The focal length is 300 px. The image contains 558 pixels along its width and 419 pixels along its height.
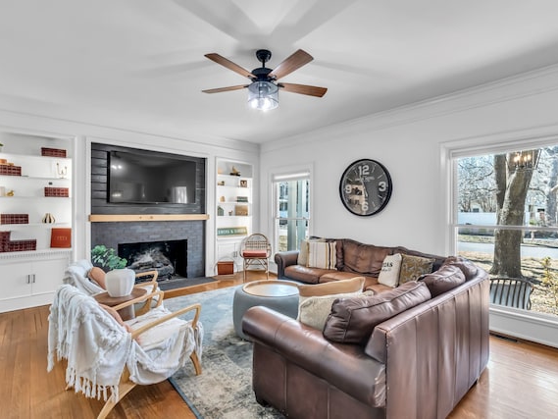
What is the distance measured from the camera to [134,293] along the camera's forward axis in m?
2.86

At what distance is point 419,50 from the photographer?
264 centimetres

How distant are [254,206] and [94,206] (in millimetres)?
2995

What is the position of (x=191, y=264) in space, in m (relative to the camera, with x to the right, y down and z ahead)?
(-1.64, 1.03, 5.73)

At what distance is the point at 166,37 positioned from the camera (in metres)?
2.45

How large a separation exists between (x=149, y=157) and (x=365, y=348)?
4799 mm

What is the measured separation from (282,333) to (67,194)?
418 centimetres

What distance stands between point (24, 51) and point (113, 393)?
2.92 meters

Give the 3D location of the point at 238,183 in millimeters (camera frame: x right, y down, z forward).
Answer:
(-860, -568, 6504)

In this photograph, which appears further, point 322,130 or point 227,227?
point 227,227

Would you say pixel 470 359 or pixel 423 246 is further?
pixel 423 246

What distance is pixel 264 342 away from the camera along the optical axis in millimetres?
1908

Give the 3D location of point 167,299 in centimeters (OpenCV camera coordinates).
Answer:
(-161, 130, 439)

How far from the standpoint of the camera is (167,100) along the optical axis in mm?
3862

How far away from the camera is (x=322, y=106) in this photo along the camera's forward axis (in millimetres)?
4083

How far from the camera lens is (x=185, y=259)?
5704 mm

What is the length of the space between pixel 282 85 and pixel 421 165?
7.38ft

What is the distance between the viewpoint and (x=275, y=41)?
8.16 feet

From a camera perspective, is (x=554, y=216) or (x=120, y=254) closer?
(x=554, y=216)

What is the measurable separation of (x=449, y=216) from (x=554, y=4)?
226cm

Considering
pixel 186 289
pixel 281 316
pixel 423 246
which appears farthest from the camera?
pixel 186 289

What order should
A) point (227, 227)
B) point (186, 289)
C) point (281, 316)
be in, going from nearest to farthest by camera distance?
1. point (281, 316)
2. point (186, 289)
3. point (227, 227)

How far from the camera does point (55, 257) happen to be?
4.32 metres
